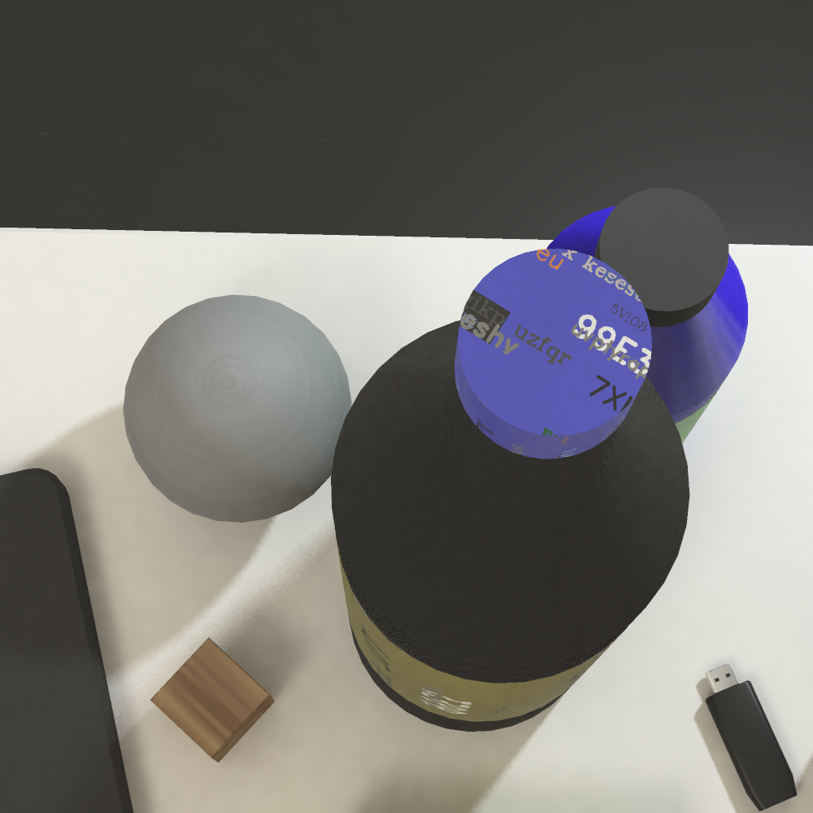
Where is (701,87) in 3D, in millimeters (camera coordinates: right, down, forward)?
(201, -218, 1335)

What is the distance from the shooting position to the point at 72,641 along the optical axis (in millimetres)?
579

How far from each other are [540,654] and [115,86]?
0.994 metres

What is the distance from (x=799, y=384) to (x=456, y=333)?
0.234 m

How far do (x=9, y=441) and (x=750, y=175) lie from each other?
2.676ft

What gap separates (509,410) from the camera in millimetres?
299

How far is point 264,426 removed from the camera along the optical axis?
542 mm

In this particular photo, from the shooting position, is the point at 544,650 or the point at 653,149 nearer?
the point at 544,650

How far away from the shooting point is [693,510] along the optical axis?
0.602 metres

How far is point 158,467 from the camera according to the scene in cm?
55.4

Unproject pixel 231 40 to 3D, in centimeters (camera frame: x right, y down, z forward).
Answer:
(-12.0, -25.1, 134.0)

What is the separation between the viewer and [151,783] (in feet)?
1.907

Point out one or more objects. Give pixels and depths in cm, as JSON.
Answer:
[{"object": "ball", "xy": [236, 408], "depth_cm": 54.1}, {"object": "plug", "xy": [749, 739], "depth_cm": 58.0}]

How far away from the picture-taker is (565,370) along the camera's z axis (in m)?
0.301

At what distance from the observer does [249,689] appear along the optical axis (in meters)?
0.564

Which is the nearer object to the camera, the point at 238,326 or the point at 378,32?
the point at 238,326

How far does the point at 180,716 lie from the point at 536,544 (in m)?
0.223

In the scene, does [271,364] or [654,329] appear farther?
[271,364]
